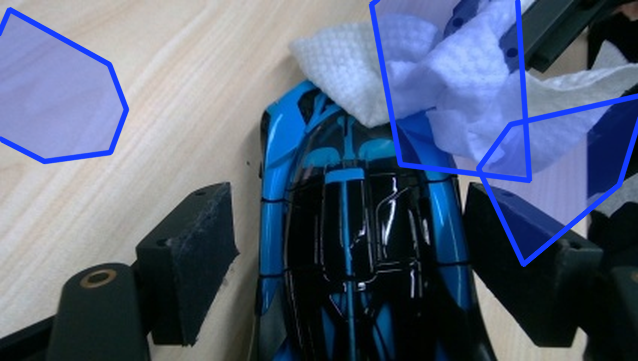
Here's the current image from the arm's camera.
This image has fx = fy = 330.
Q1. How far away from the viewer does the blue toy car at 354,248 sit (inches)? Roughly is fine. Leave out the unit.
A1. 3

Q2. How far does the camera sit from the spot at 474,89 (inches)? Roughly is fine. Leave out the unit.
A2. 3

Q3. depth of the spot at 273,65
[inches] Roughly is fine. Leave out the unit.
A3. 6

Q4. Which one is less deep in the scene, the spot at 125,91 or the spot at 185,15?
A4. spot at 125,91

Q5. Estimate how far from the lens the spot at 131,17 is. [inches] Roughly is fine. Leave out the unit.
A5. 6

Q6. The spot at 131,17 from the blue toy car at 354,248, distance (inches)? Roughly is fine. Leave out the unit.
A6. 6

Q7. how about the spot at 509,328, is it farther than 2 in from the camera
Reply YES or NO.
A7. YES

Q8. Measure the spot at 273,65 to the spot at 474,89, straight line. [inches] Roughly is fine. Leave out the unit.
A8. 4

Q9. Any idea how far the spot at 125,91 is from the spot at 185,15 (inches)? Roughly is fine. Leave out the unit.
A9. 2

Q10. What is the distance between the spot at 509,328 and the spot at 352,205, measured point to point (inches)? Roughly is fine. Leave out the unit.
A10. 4

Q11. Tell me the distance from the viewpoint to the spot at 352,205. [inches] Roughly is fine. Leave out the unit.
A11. 3

